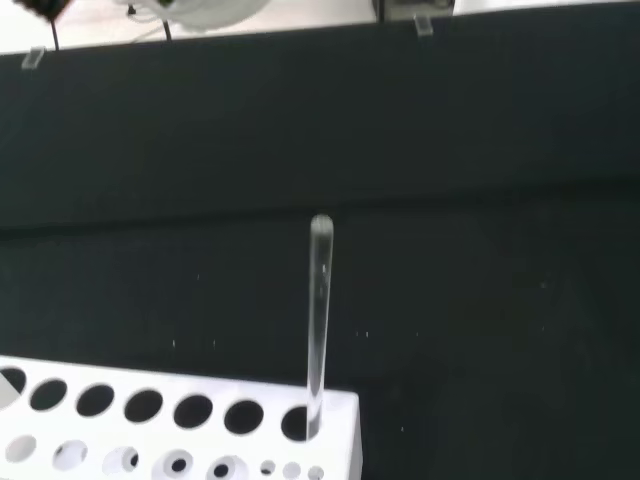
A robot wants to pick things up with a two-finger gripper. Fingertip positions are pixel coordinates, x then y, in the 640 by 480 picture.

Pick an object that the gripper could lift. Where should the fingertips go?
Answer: [[285, 278], [364, 282]]

